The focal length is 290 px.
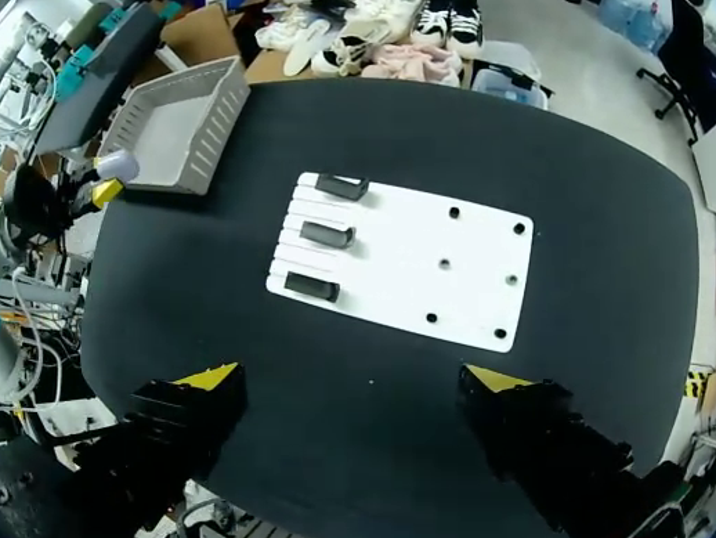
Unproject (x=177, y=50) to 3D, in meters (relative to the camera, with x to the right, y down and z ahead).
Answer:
(-0.952, -1.152, 0.992)

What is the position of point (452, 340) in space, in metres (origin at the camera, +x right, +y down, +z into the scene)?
(0.103, 0.079, 0.300)

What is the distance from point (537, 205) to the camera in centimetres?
30.8

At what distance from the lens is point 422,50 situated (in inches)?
22.50

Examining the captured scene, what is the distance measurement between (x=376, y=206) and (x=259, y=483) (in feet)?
1.374

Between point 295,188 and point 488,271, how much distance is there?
0.264 meters

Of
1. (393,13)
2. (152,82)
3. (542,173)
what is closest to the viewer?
(542,173)

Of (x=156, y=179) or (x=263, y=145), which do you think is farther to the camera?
(x=156, y=179)

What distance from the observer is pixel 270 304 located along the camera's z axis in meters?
0.354

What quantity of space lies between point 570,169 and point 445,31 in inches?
24.04

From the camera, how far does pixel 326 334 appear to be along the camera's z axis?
1.099 feet

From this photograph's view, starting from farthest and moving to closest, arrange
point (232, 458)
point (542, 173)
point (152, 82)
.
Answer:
point (152, 82), point (232, 458), point (542, 173)

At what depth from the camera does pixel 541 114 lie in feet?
1.060

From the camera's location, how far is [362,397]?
31.6cm

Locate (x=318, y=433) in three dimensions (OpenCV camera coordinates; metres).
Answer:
(-0.048, 0.204, 0.318)

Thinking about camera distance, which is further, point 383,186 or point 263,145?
point 263,145

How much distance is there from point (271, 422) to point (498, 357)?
0.953ft

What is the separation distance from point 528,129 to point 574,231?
0.155m

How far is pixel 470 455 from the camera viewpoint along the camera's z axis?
0.918ft

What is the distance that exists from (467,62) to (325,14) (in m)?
0.474

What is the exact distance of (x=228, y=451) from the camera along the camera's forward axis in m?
0.336

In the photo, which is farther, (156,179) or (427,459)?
(156,179)

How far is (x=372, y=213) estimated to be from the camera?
0.338m
